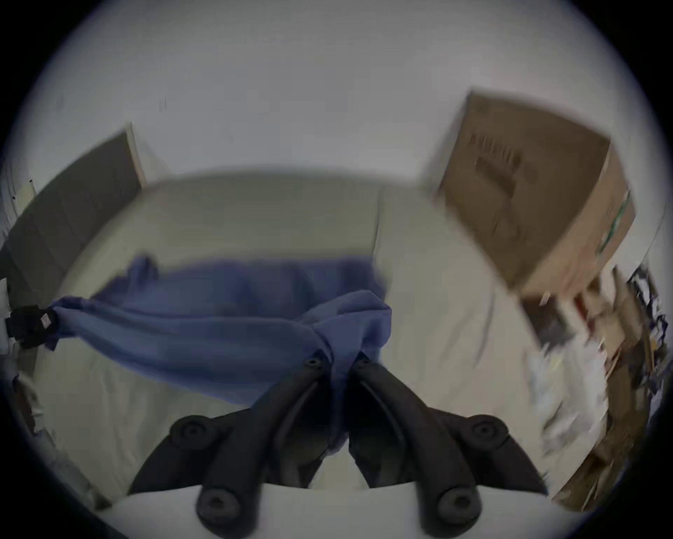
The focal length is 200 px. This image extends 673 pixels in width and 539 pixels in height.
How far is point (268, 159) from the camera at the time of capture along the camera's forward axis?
714mm

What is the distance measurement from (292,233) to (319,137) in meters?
0.491

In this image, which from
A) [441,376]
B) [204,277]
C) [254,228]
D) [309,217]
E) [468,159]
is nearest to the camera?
[441,376]

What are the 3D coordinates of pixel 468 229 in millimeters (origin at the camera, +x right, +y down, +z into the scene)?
(413, -127, 527)

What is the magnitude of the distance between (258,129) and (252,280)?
26.41 inches

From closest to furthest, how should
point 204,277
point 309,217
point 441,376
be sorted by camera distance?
point 441,376
point 204,277
point 309,217

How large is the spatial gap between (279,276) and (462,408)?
342 millimetres

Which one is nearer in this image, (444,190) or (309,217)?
(309,217)

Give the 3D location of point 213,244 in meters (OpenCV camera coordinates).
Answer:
(-0.264, -0.054, 0.376)

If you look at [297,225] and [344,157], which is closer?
[297,225]

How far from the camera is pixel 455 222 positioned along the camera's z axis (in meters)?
0.540

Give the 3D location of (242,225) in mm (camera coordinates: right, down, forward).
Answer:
(-221, -103, 425)

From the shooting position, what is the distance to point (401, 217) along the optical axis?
20.06 inches

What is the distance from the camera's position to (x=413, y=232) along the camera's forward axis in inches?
18.35

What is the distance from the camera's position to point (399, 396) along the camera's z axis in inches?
2.48

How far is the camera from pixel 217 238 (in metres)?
0.391

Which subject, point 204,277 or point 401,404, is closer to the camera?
point 401,404

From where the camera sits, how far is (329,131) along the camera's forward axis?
635 mm

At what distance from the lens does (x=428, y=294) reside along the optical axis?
1.108ft

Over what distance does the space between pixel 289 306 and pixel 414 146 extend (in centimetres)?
77.5

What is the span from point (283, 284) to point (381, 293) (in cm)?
15.9

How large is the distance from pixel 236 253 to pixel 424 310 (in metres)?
0.367

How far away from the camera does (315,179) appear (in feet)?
2.059
